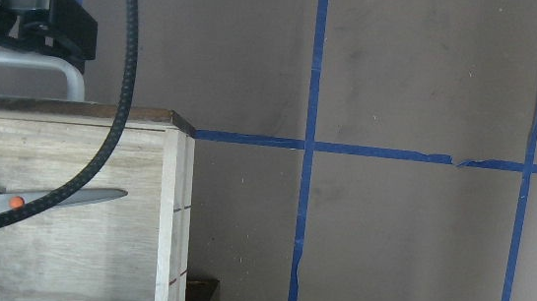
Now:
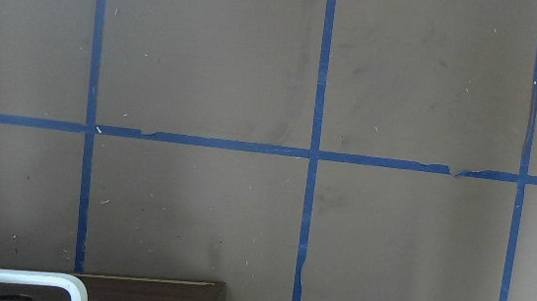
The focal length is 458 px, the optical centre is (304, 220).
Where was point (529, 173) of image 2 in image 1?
[535, 162]
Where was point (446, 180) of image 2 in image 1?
[448, 170]
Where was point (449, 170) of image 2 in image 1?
[451, 160]
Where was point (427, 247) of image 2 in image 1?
[428, 240]
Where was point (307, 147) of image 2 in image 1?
[302, 137]
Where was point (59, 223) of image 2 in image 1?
hidden
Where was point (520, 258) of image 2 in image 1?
[525, 250]
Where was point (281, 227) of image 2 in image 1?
[276, 222]
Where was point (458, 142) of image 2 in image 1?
[461, 130]
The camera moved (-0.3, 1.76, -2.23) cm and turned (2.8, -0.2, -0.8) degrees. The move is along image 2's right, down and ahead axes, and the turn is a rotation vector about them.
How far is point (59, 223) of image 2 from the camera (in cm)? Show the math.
In image 1: hidden, so can't triangulate
Depth ≈ 49.9 cm
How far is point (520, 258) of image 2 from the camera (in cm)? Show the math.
In image 1: (525, 250)
Lens distortion: small
Corrected for the turn = (525, 250) rotated by (-2.8, 0.2, 0.8) degrees = (527, 276)
Disparity in y = 276 - 258 = 18 px
Pixels from centre = 276 - 220 = 56 px
Depth = (focal length · move down - pixels from centre · move ahead) / disparity = (458 · 1.76 - 56 · (-2.23)) / 18 = (806.08 - (-124.88)) / 18 = 930.96 / 18 = 51.7 cm
